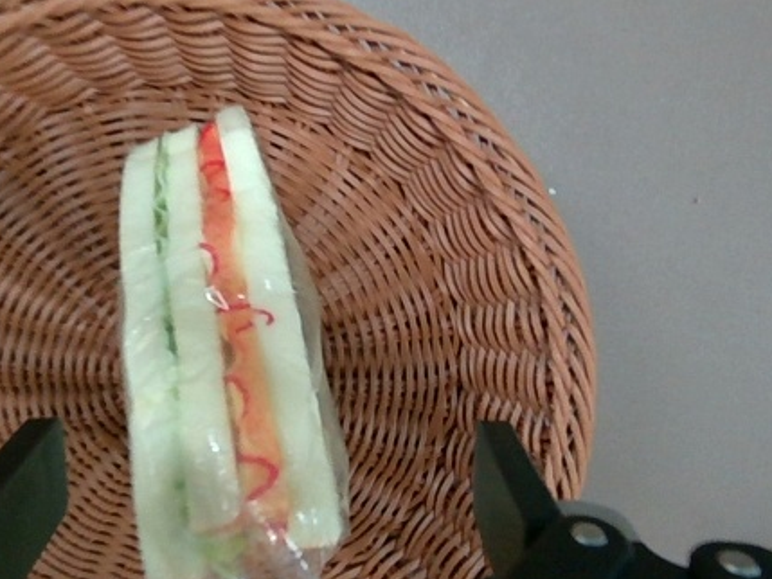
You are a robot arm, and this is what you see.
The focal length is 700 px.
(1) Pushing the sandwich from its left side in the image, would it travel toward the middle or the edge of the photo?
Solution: the middle
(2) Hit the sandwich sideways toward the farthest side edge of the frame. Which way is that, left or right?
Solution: right
